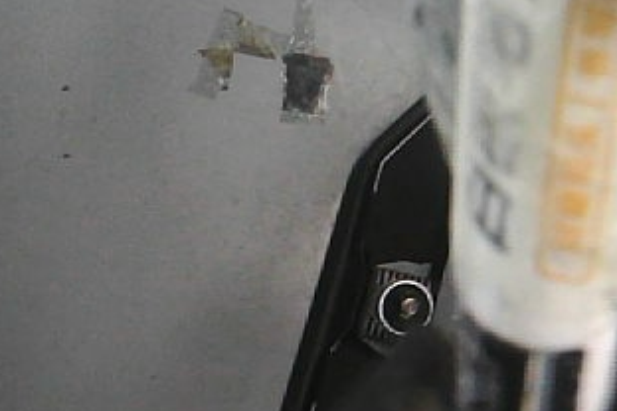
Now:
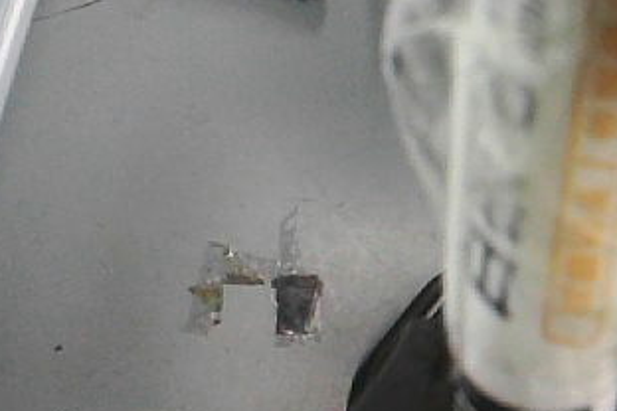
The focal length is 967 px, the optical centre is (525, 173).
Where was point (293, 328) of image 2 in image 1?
[300, 107]
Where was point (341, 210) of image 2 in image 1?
out of view
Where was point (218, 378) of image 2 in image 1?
[221, 142]
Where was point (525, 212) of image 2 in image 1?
moved
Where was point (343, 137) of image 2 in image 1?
out of view
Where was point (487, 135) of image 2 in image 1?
moved
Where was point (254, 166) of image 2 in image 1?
out of view
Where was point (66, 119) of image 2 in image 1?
out of view
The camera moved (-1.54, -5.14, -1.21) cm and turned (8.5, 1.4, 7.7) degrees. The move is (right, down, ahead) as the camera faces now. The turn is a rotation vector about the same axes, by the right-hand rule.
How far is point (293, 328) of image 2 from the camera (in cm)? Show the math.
Match in image 1: (300, 107)
Lens distortion: small
Corrected for the turn = (300, 107) rotated by (-8.5, -1.4, -7.7) degrees = (277, 283)
Shift in y = 283 − 328 = -45 px
Pixels from centre = 283 − 173 = 110 px
Depth = (focal length × move down − pixels from centre × move ahead) / shift = (967 × (-5.14) − 110 × (-1.21)) / (-45) = (-4970.38 − (-133.1)) / (-45) = -4837.28 / (-45) = 107.5 cm
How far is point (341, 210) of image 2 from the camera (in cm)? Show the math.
Match in image 1: out of view, so can't triangulate
Depth ≈ 112.3 cm
